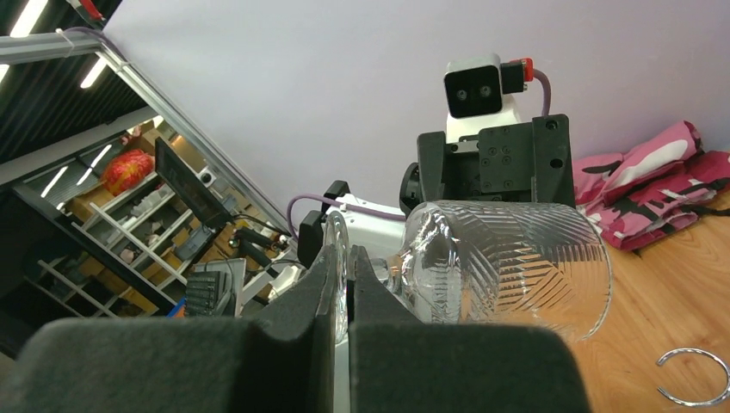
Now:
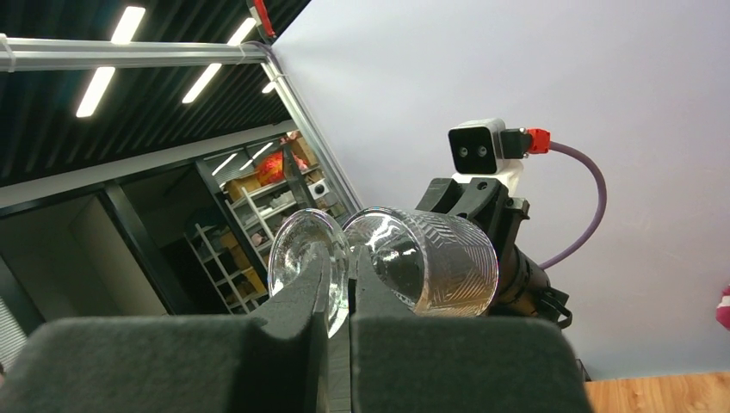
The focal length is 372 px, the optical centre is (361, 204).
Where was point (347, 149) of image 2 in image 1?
[224, 130]
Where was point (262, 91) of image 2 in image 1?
[81, 86]
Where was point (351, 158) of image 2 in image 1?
[231, 139]
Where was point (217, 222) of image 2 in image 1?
[68, 251]
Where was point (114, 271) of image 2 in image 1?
out of view
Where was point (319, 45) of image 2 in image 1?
[164, 24]
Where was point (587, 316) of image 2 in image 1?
hidden
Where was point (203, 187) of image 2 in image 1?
[34, 214]
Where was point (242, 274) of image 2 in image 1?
[120, 299]
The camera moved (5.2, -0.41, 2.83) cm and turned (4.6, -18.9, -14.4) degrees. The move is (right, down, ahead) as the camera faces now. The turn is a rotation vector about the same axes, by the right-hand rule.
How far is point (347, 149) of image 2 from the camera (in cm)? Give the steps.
In image 1: (224, 130)
Lens distortion: small
With the camera's turn undone = (224, 130) rotated by (-4.6, 18.9, 14.4) degrees = (369, 149)
Shift in x = 369 − 347 = 22 px
Pixels from centre = 369 − 361 = 8 px
Depth = (focal length × move right − pixels from centre × move ahead) / shift = (372 × 5.2 − 8 × 2.83) / 22 = (1934.4 − 22.64) / 22 = 1911.76 / 22 = 86.9 cm
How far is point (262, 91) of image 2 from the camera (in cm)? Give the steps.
In image 1: (81, 86)
Lens distortion: small
With the camera's turn undone = (81, 86) rotated by (-4.6, 18.9, 14.4) degrees = (269, 92)
Shift in x = 269 − 262 = 7 px, too small to triangulate
Estimated depth ≈ 447.9 cm
